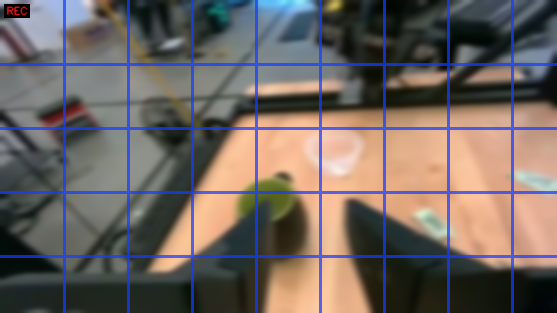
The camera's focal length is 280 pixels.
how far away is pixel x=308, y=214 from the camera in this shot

48.6cm

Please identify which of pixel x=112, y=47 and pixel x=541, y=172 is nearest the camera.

pixel x=541, y=172

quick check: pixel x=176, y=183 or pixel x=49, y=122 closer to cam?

pixel x=176, y=183

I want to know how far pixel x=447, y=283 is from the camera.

5.0cm

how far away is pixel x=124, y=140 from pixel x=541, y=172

287.8cm

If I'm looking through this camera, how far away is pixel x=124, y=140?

262.2cm

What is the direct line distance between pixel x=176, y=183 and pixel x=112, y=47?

614.8cm

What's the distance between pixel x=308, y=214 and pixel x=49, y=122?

318.2cm

